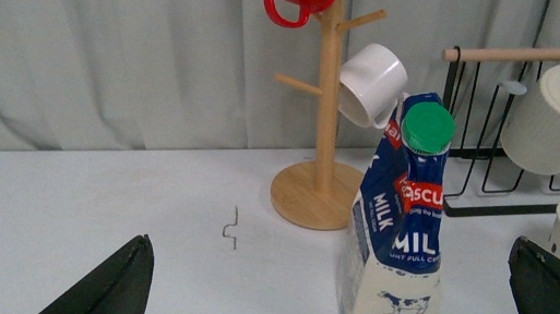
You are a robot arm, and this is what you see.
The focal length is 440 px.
### Pulling the milk carton at (389, 286) to centre it in the picture: is the trailing edge its left or right side?
[A] left
[B] right
[B] right

### Where should a robot be, right or left of the milk carton at (389, 286), to push it away from the side edge of the picture it's nearest?
[A] right
[B] left
[A] right

